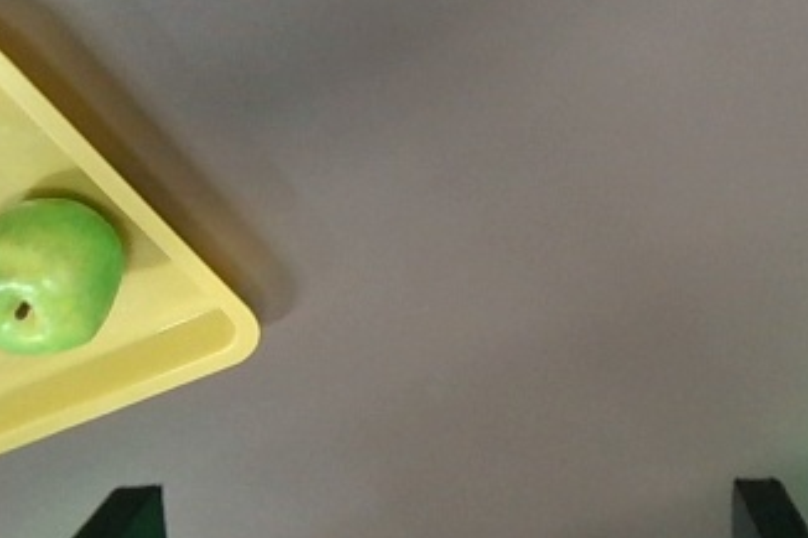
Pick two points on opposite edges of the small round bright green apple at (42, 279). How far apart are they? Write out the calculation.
Actual span ≈ 8.1 cm
Edges: (42, 199), (42, 353)
Span in the image = 353 - 199 = 154 px
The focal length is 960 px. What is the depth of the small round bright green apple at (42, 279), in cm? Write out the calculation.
Distance from the camera = focal length * actual span / span in the image = 960 * 8.1 / 154 = 50.5 cm
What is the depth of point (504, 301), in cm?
59.5
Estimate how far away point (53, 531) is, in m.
0.743
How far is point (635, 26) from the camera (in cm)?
47.5
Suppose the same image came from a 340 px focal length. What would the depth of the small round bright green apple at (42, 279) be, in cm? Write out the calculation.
Distance from the camera = focal length * actual span / span in the image = 340 * 8.1 / 154 = 17.9 cm
